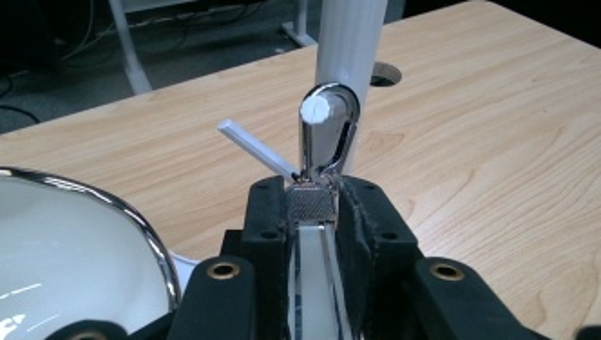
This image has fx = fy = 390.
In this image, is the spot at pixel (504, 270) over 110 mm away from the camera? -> Yep.
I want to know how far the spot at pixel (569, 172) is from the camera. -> Approx. 322 mm.
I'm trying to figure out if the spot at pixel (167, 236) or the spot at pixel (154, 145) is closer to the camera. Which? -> The spot at pixel (167, 236).
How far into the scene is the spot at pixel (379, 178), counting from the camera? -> Approx. 308 mm.
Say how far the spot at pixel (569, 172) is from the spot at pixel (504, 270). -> Approx. 122 mm.
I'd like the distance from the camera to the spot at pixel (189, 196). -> Approx. 285 mm.
